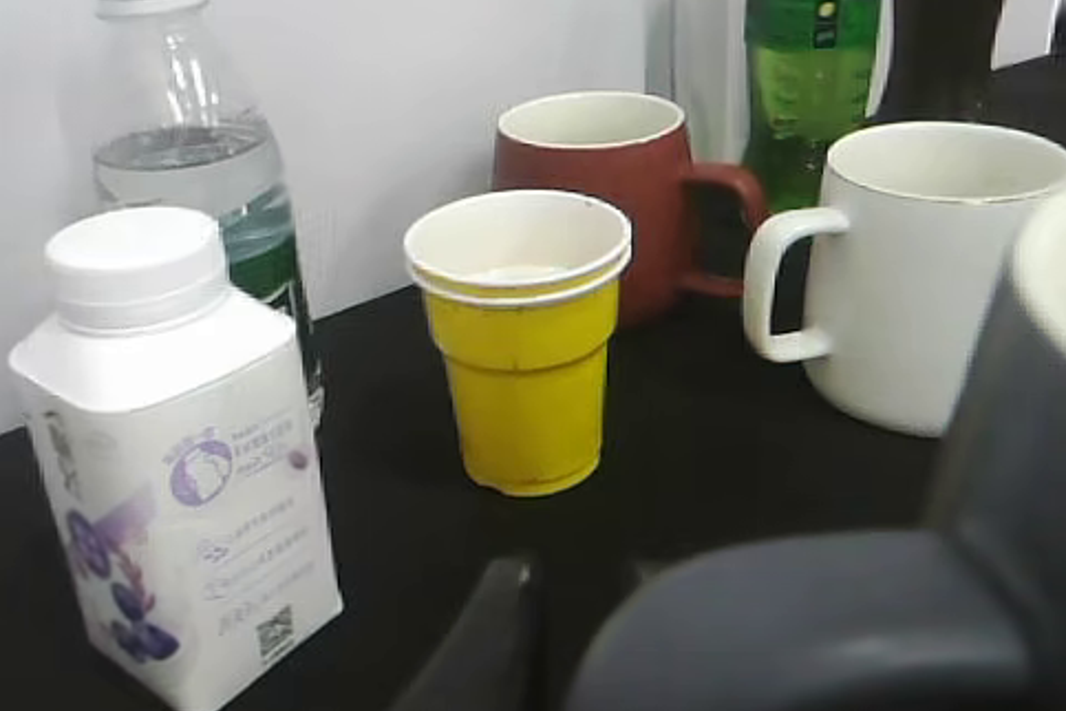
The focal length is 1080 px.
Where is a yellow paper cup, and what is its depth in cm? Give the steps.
Location: (561, 241)
Endpoints: (517, 193), (517, 495)
Span in pixels = 495 − 193 = 302 px
Real span ≈ 10.3 cm
Distance from the camera = focal length × real span ÷ span in pixels = 1080 × 10.3 ÷ 302 = 36.8 cm
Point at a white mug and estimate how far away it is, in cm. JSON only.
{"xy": [930, 199], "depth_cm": 34.5}
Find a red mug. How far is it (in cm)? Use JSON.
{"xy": [581, 153], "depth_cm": 41.6}
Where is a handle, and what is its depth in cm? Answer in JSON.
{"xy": [797, 226], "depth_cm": 36.2}
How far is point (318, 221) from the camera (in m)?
0.466
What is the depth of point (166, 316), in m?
0.251
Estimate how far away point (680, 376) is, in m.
0.417
